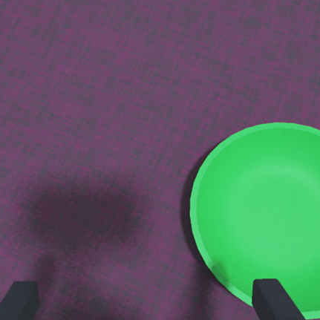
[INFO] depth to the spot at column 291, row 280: 7.1 inches.
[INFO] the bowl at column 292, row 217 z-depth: 7.6 inches.
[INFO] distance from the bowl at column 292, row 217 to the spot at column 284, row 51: 4.1 inches.
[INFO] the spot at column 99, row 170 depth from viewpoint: 8.0 inches.
